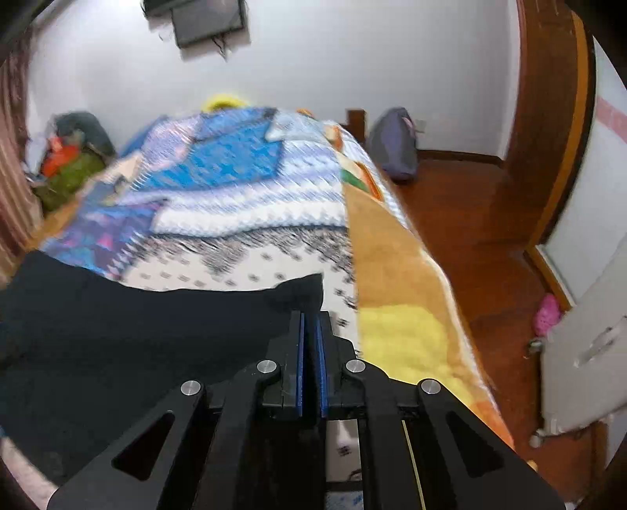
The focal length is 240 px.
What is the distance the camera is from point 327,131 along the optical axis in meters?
0.499

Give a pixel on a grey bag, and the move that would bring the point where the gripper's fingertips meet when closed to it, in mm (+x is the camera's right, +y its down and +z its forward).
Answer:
(394, 145), offset (498, -701, 1086)

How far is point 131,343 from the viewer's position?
0.443 ft

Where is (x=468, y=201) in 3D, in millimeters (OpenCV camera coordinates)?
(970, -359, 1188)

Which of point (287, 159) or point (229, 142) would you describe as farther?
point (229, 142)

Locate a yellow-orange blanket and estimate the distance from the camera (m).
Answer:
(404, 306), 0.200 m

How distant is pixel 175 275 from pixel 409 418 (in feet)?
0.781

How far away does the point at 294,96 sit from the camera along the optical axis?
1180 mm

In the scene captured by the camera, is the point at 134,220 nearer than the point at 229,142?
Yes

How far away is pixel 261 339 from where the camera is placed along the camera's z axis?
0.145 m

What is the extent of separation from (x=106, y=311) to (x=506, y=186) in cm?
208.8

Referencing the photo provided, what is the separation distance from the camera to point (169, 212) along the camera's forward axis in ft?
0.923

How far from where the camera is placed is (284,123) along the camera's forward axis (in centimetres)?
47.0

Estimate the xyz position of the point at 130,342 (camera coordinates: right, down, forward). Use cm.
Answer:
(-13.0, 6.0, 13.5)

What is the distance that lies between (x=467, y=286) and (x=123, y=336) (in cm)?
105.6

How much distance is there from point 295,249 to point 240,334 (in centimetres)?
11.2

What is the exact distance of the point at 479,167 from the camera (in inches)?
57.78

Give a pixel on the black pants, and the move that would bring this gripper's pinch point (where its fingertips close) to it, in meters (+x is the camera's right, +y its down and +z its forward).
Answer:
(137, 334), offset (-0.127, 0.017, 0.011)

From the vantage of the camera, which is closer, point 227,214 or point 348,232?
point 348,232

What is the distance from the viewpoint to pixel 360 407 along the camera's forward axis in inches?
2.41
